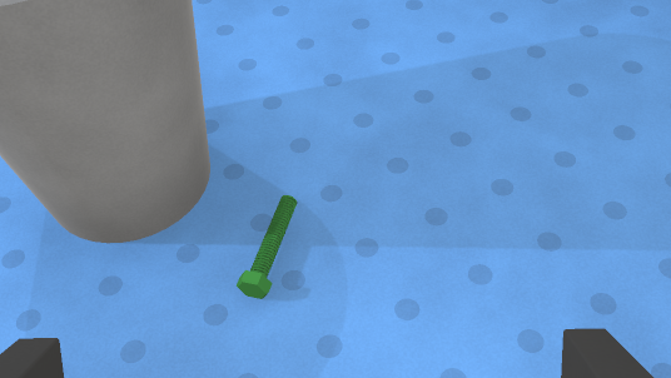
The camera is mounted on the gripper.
sensor-to-cup at x=84, y=93 distance (inches): 7.2
which farther point x=362, y=0 or point x=565, y=174: point x=362, y=0
distance the bolt at x=267, y=252 to the cup at x=84, y=93 (inches): 3.0
